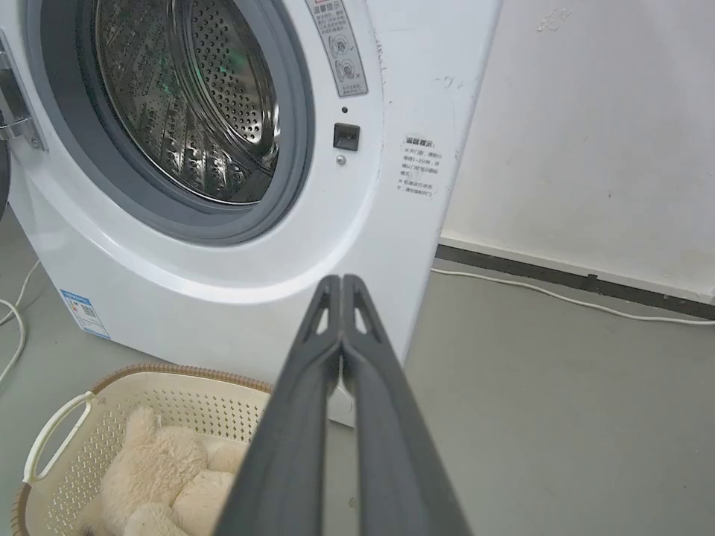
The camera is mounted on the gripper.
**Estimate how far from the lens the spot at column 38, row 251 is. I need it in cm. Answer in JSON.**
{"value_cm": 54.5}

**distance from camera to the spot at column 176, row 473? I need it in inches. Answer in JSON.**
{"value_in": 16.7}

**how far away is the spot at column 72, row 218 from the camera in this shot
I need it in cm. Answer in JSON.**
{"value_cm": 47.6}

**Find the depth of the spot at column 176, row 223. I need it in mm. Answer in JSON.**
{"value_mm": 446}

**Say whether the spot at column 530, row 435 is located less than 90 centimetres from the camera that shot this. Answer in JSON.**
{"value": true}

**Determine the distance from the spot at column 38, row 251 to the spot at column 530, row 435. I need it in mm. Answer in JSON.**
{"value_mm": 871}

